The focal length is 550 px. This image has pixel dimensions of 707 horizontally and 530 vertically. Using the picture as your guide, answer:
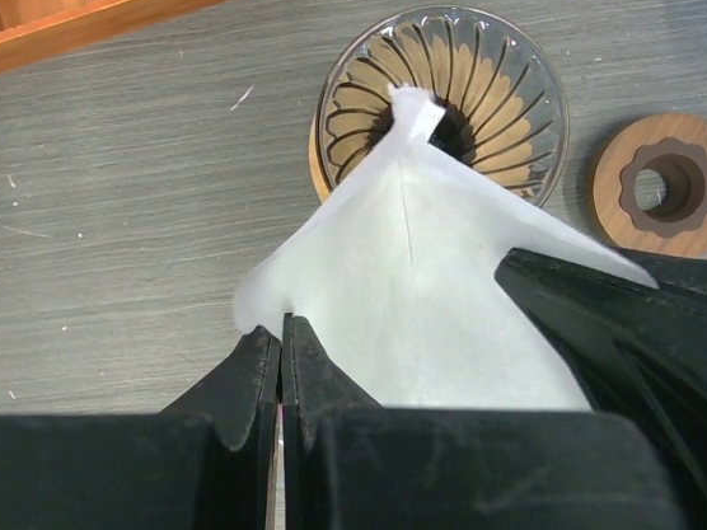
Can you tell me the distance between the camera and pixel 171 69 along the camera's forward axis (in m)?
0.389

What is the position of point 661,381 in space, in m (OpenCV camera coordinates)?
(0.056, 0.021, 0.107)

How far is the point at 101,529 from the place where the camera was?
0.094 ft

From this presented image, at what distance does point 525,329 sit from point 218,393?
0.099 meters

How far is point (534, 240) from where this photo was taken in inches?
5.50

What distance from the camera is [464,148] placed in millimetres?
302

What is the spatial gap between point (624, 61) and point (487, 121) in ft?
0.627

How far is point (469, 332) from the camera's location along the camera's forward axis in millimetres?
160

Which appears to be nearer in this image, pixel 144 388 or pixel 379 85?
pixel 379 85

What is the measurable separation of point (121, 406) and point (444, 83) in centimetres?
32.7

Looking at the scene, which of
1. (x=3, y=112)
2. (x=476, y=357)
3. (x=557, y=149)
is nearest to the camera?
(x=476, y=357)

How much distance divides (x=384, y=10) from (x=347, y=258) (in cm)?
30.9

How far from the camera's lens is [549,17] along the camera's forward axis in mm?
407

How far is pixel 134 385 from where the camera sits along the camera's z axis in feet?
1.336

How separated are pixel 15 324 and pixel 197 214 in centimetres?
16.8

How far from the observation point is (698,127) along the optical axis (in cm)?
39.4

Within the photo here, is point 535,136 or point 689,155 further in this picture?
point 689,155

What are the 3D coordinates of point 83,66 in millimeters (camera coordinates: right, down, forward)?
(-200, -148, 384)

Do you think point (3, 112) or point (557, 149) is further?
point (3, 112)

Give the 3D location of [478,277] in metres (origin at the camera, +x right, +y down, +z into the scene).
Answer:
(0.033, 0.003, 0.155)

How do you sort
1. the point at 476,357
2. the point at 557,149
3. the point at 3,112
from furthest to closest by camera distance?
the point at 3,112
the point at 557,149
the point at 476,357

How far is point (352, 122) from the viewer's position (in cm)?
26.8

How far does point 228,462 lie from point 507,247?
116 mm
